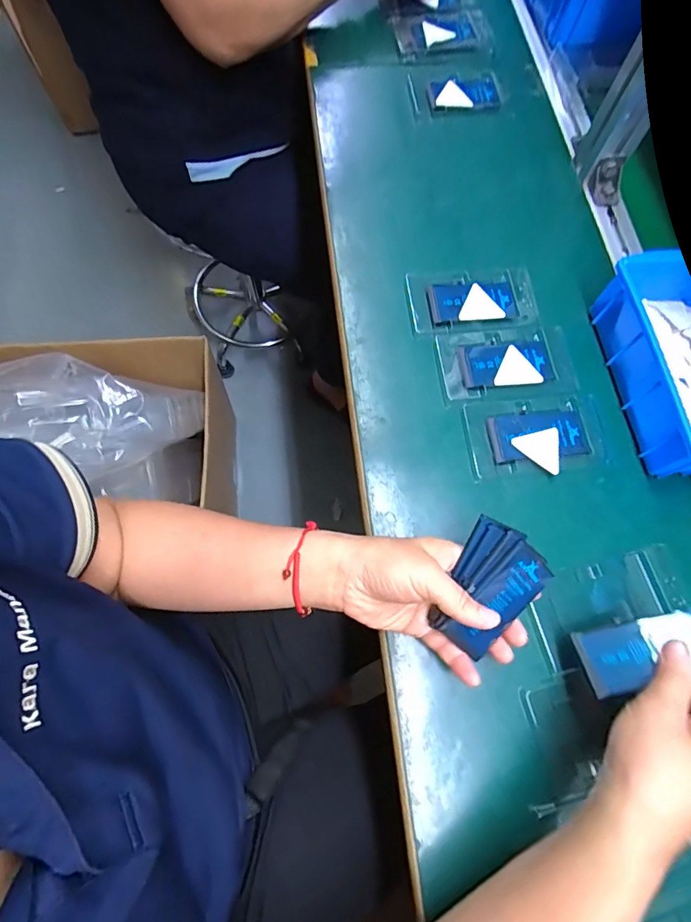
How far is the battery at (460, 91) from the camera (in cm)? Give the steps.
Endpoints: (428, 96), (498, 92)
Real size ≈ 8.4 cm
Apparent size = sqrt((498 - 428)^2 + (96 - 92)^2) = 70 px
Focal length ≈ 450 px
Distance = focal length * real size / apparent size = 450 * 8.4 / 70 = 54.0 cm
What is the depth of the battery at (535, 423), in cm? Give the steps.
Endpoints: (489, 441), (585, 431)
Real size ≈ 8.7 cm
Apparent size = sqrt((585 - 489)^2 + (441 - 431)^2) = 97 px
Distance = focal length * real size / apparent size = 450 * 8.7 / 97 = 40.4 cm
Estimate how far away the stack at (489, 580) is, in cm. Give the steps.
Endpoints: (523, 533), (442, 634)
Real size ≈ 9.3 cm
Apparent size = sqrt((523 - 442)^2 + (634 - 533)^2) = 129 px
Distance = focal length * real size / apparent size = 450 * 9.3 / 129 = 32.4 cm
